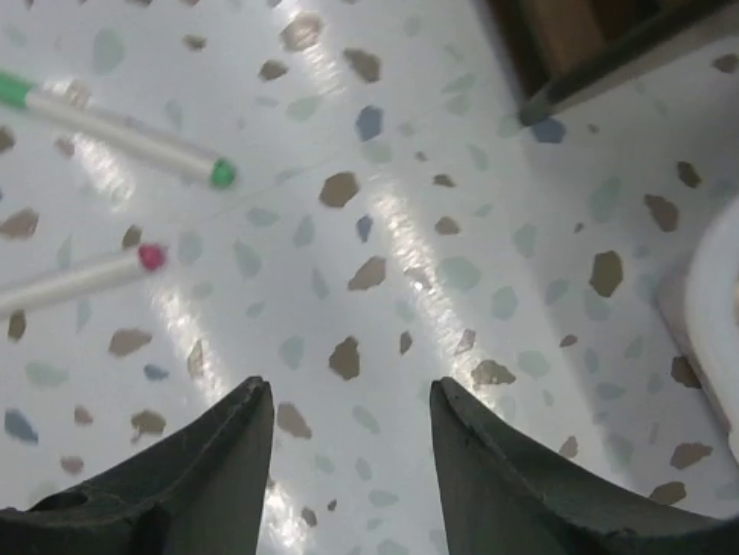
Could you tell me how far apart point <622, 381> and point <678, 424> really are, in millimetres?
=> About 36 millimetres apart.
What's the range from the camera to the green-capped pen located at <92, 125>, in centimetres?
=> The camera is 26.9 centimetres from the green-capped pen located at <92, 125>.
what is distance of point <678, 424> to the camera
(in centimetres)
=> About 28.6 centimetres.
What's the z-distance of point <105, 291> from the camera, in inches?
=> 10.7 inches or so.
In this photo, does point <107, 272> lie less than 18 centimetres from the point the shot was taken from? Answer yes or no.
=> No
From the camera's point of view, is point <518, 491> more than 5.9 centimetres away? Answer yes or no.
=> Yes
